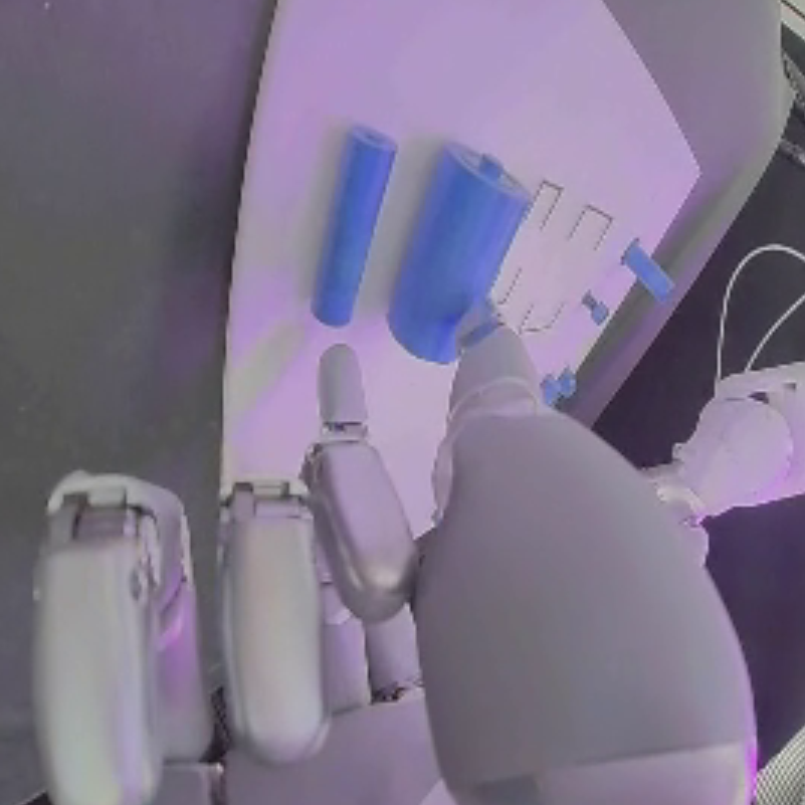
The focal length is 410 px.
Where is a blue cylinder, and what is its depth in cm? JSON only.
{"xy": [471, 215], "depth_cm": 11.5}
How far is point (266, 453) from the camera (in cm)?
16.8
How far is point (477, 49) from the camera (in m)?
0.10
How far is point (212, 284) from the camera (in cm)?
10.7
